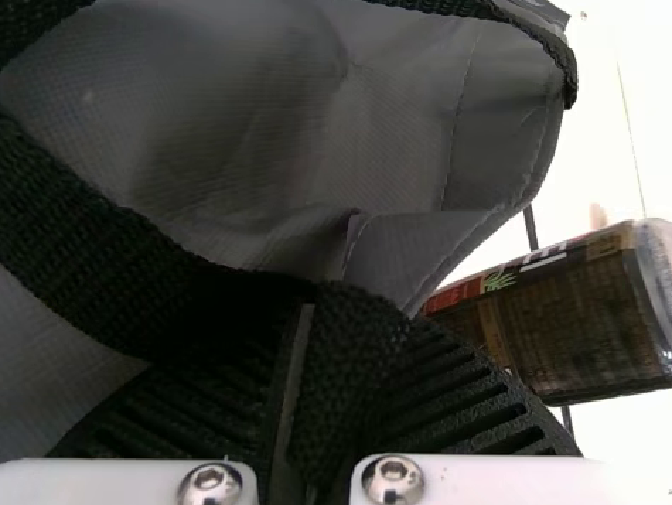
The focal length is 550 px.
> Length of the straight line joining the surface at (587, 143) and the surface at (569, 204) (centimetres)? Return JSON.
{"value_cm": 10.5}
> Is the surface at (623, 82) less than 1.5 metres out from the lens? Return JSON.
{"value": true}
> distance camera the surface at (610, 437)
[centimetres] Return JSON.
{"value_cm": 62.9}
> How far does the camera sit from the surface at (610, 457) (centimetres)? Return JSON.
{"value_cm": 62.7}
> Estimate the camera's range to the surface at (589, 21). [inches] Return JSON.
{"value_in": 29.1}
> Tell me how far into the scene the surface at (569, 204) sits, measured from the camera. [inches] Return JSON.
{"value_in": 25.1}
